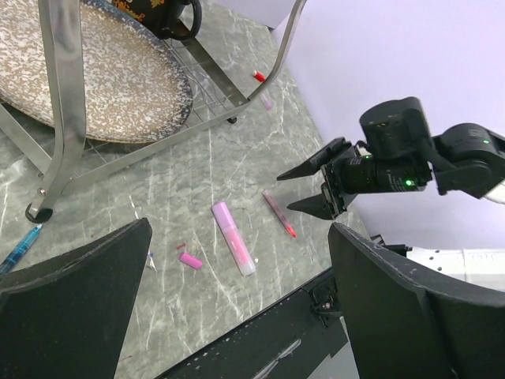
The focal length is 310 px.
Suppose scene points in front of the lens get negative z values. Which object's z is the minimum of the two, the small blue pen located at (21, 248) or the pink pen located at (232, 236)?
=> The pink pen
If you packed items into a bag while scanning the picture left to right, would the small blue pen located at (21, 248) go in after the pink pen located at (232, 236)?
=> No
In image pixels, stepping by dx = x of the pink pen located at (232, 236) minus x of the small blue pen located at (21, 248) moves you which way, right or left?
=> Right
